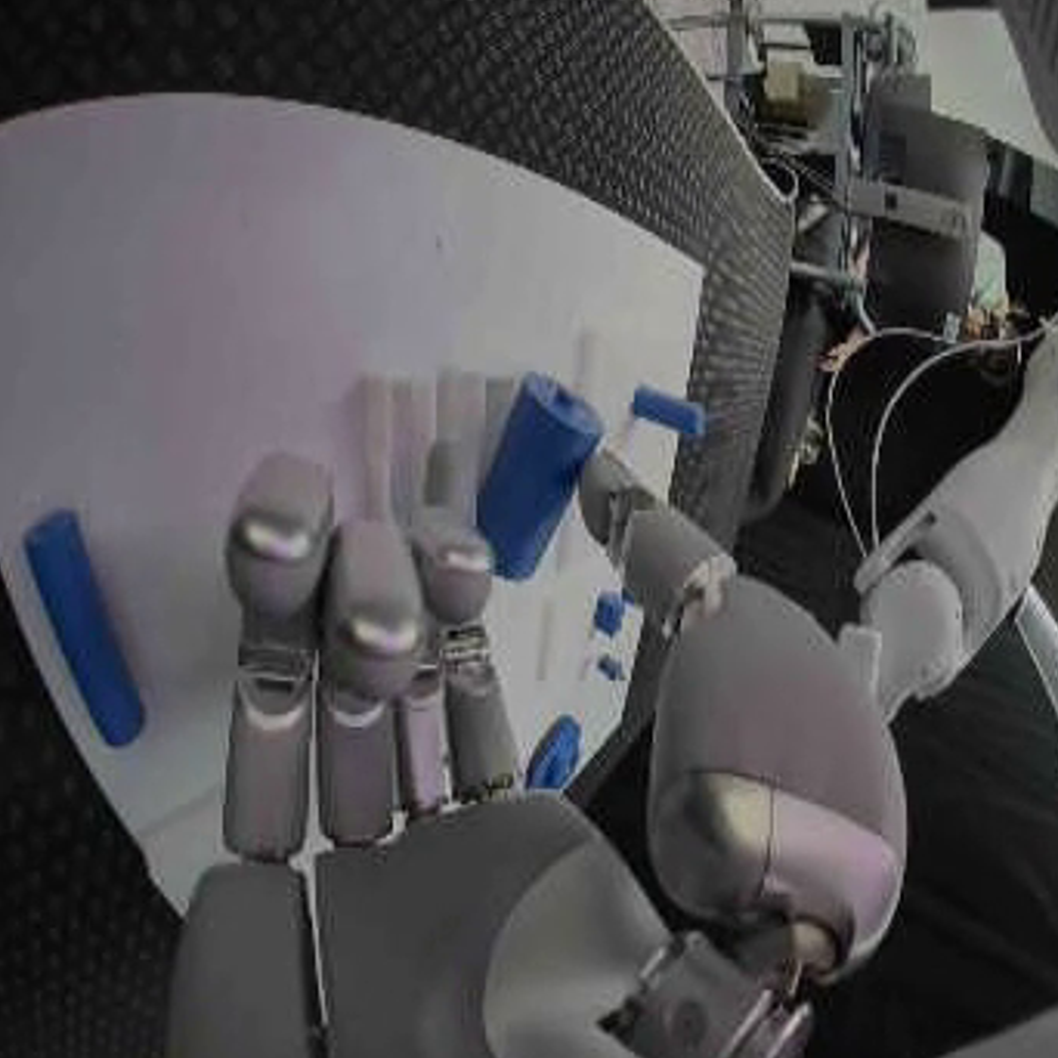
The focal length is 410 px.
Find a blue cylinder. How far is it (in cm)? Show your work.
Position in the image: (542, 450)
Opposite edges: (494, 462), (566, 497)
Span in pixels = √((566 − 494)² + (497 − 462)²) = 80 px
Real span ≈ 2.9 cm
Depth = focal length × real span ÷ span in pixels = 410 × 2.9 ÷ 80 = 14.9 cm
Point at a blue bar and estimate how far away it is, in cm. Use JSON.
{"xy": [651, 403], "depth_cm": 22.7}
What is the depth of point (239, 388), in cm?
9.1
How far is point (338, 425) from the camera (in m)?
0.117
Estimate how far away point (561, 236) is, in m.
0.159
